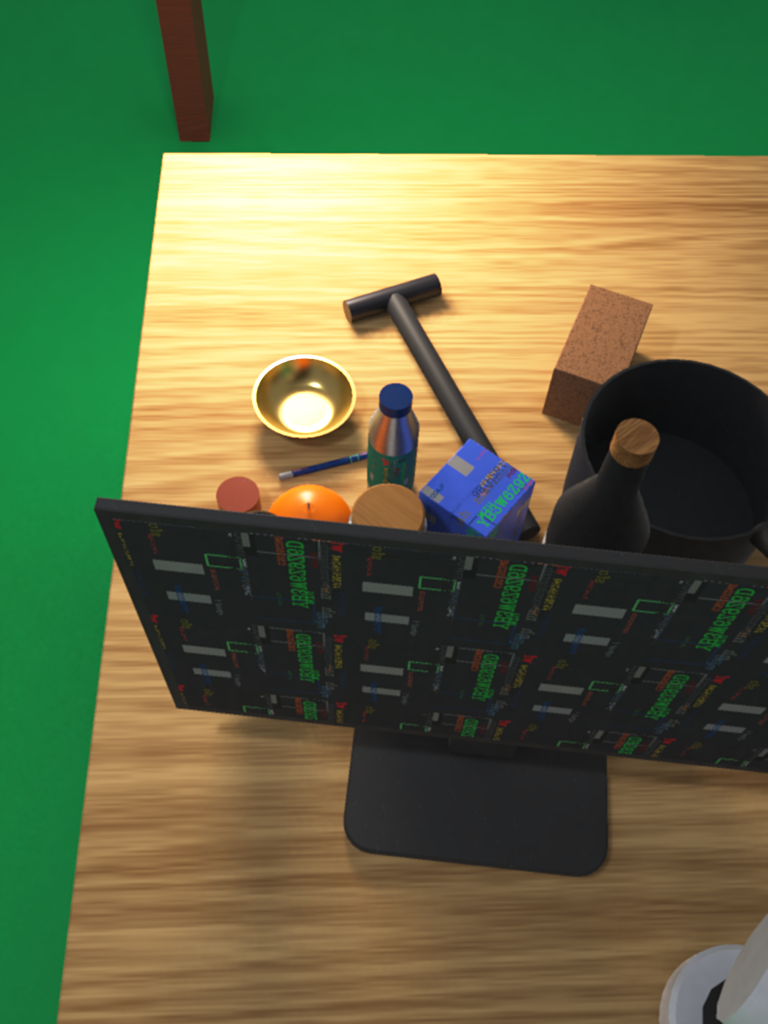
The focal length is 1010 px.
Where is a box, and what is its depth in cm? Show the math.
Pixel: (595, 351)
Opposite edges: (568, 422), (622, 295)
Apparent span = sqrt((622 - 568)^2 + (422 - 295)^2) = 138 px
True span: about 14.4 cm
Depth = focal length * true span / apparent span = 1010 * 14.4 / 138 = 105.4 cm
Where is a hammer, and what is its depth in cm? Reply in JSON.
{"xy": [427, 358], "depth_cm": 107.7}
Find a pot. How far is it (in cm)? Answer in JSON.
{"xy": [691, 456], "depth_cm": 104.7}
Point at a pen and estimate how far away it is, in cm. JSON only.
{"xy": [323, 466], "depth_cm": 102.4}
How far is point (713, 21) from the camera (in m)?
2.992
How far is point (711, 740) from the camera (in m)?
0.756
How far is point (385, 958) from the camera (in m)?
0.795
